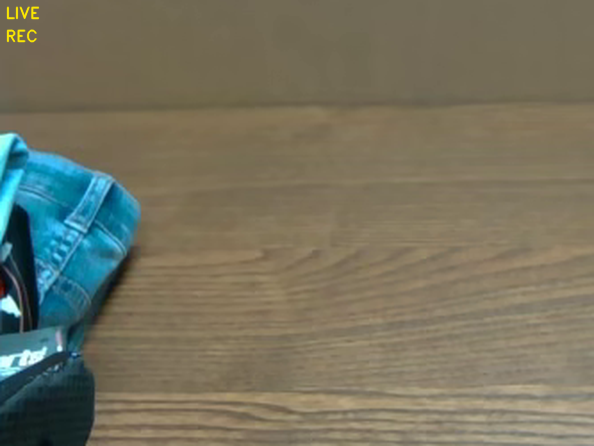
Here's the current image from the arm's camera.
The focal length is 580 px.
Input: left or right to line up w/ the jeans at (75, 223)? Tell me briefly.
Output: The answer is left.
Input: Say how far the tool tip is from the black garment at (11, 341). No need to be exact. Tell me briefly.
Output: That's about 223 mm.
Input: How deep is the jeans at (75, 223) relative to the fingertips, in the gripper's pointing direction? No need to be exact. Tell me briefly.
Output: About 219 mm along the axis.
